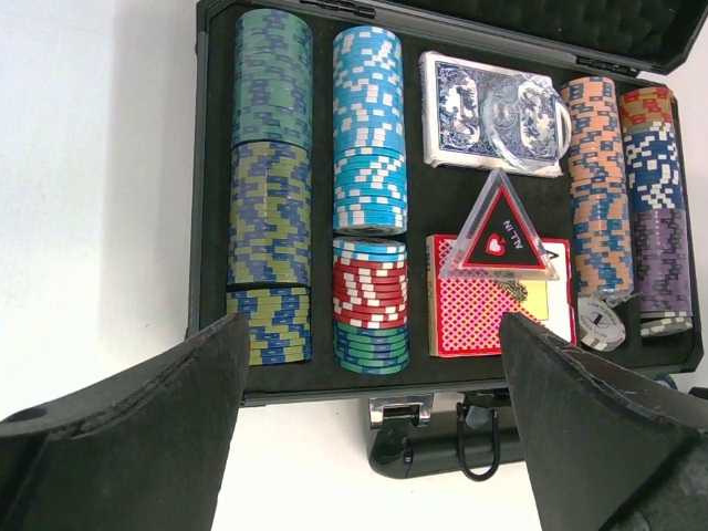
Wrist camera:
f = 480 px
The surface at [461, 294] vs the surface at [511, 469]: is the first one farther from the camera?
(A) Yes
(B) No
(B) No
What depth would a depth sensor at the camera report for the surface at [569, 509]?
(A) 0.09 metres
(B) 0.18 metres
(A) 0.09 metres
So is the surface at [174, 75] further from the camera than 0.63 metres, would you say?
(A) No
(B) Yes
(A) No
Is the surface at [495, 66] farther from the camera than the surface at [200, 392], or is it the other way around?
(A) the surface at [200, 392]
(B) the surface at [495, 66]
(B) the surface at [495, 66]
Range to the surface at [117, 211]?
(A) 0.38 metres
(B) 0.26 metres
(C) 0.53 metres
(B) 0.26 metres
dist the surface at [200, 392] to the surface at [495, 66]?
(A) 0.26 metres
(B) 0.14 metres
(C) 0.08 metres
(A) 0.26 metres
